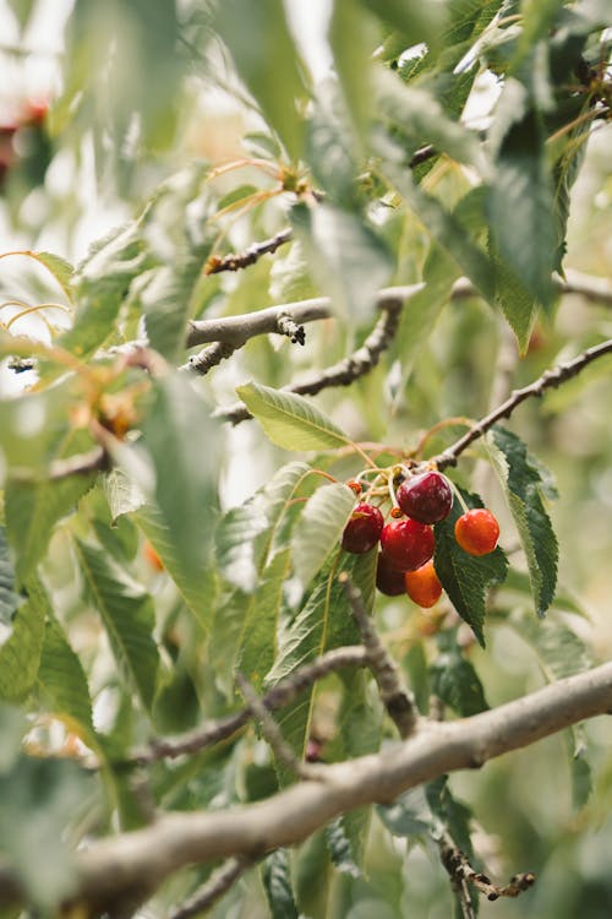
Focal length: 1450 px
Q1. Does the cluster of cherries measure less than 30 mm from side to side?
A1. no

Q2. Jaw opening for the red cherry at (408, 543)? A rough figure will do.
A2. ~21 mm

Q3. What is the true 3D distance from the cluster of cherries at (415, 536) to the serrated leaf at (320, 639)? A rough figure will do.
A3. ~52 mm

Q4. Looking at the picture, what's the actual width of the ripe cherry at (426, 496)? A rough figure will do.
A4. ~21 mm

